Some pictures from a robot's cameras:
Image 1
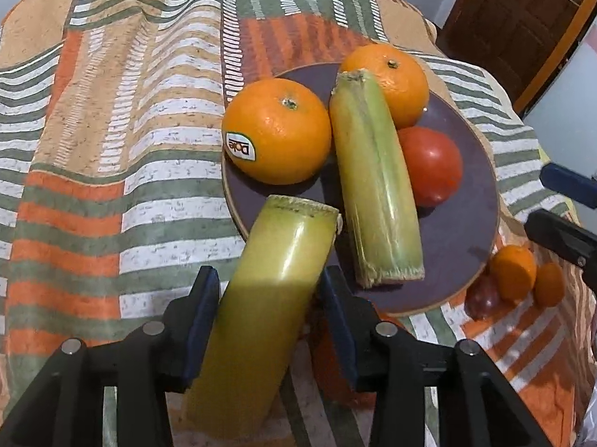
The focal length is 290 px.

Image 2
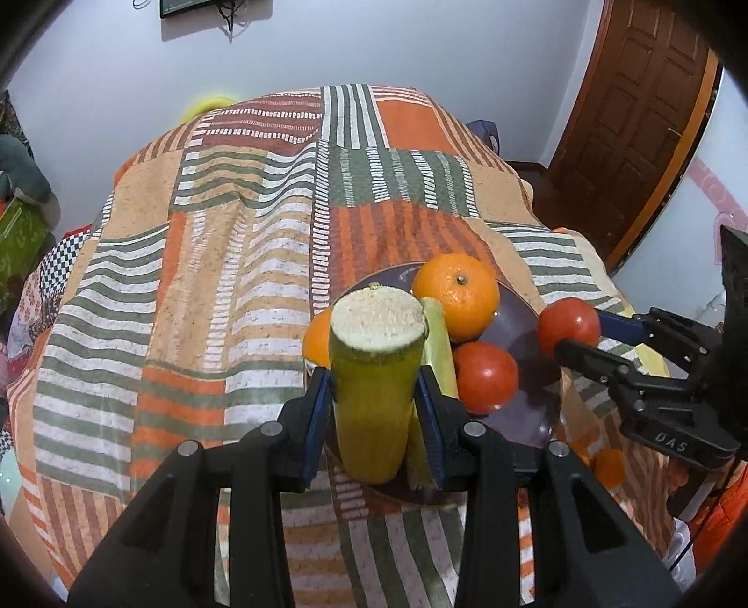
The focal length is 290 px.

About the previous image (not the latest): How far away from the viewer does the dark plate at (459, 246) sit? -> 152 millimetres
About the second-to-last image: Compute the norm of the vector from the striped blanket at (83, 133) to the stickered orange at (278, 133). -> 140 millimetres
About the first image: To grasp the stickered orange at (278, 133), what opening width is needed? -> 57 millimetres
